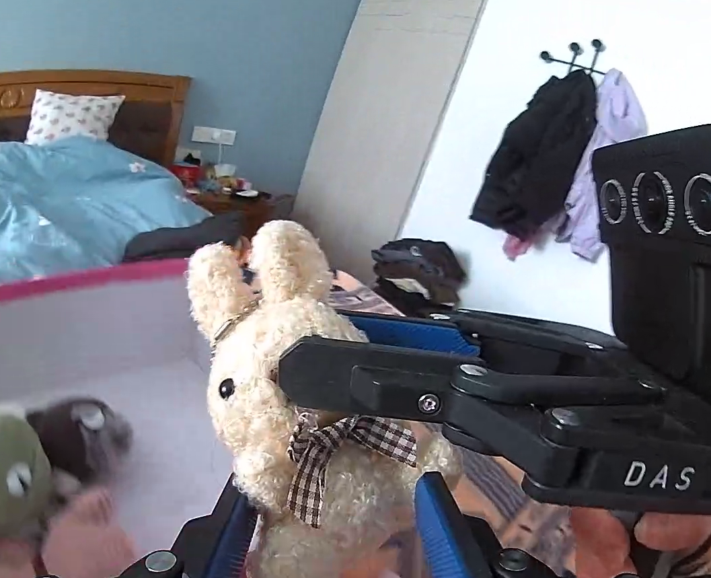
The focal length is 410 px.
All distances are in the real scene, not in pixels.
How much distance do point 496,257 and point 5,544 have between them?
5.596 ft

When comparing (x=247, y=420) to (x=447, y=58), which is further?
(x=447, y=58)

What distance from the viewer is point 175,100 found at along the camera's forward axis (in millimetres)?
1774

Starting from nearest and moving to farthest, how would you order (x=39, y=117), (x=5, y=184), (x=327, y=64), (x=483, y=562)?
(x=483, y=562)
(x=5, y=184)
(x=39, y=117)
(x=327, y=64)

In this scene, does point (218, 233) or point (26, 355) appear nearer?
point (26, 355)

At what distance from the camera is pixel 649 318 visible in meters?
0.12

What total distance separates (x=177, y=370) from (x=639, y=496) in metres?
0.36

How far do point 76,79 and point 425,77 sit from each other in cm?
162.5

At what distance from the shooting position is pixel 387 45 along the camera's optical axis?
6.457 feet

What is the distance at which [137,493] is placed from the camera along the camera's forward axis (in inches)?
8.74

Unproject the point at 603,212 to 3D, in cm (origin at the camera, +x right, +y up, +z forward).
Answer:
(10.0, 3.6, 14.7)

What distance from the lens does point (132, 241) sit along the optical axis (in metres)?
0.75

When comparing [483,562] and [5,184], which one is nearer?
[483,562]

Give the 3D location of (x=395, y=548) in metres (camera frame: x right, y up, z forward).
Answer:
(0.032, -0.188, 0.259)

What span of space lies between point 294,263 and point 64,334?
0.25 m

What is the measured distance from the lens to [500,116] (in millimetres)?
1567

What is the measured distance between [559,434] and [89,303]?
0.31 metres

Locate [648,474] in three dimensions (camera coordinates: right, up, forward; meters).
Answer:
(0.068, -0.037, 0.069)

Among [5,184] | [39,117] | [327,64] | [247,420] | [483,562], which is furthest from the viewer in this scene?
[327,64]

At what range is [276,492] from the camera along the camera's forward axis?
0.10 m

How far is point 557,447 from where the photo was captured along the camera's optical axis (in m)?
0.07

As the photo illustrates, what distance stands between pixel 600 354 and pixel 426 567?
0.22m

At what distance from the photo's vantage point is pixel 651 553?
106mm
